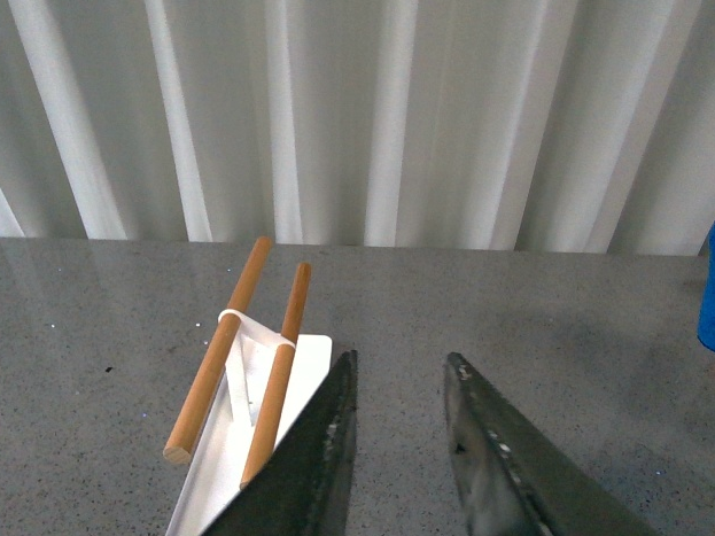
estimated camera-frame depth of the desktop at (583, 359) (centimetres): 51.8
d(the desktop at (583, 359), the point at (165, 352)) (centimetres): 46.7
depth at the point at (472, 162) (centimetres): 66.7
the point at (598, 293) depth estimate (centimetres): 63.7
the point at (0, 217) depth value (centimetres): 68.3
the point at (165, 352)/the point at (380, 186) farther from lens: point at (380, 186)
